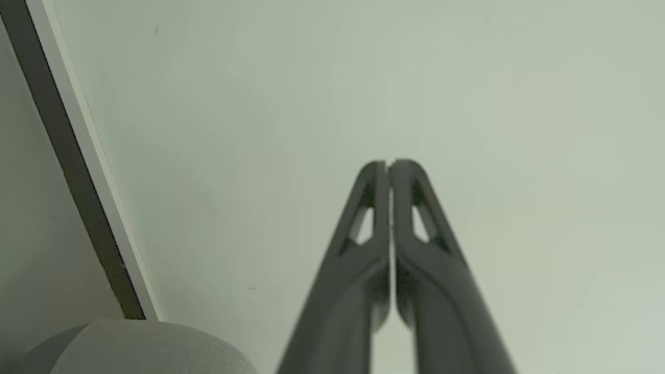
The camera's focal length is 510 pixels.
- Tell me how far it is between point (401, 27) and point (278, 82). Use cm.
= 18.2
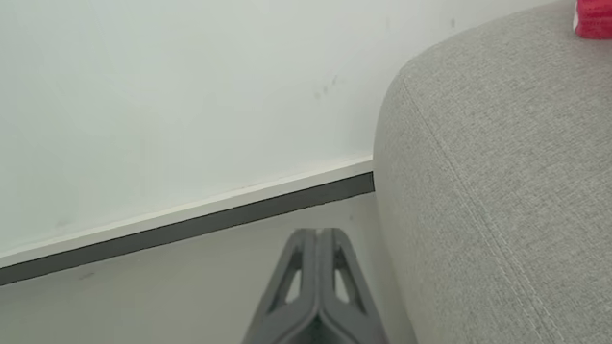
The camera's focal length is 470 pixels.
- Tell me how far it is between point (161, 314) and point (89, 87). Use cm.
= 35.3
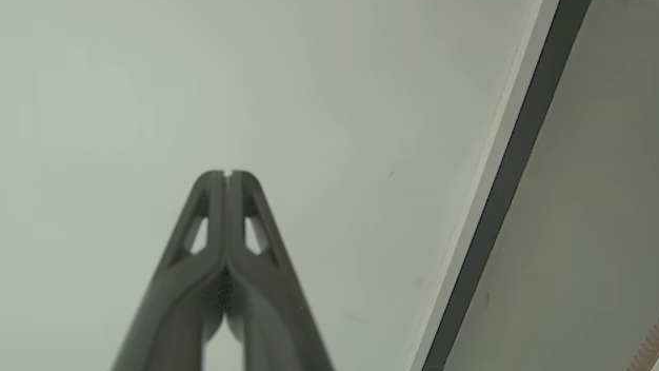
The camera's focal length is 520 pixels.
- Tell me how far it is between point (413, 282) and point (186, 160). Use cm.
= 41.5
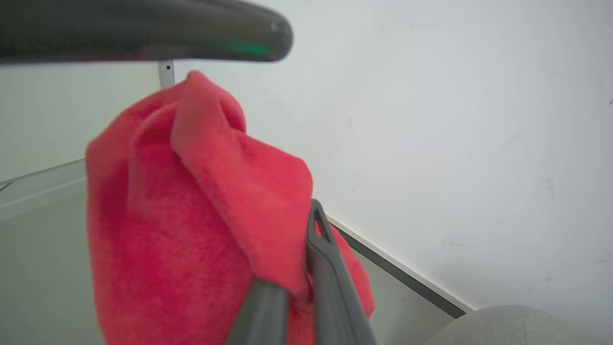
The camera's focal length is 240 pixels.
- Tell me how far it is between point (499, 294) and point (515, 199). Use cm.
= 18.6
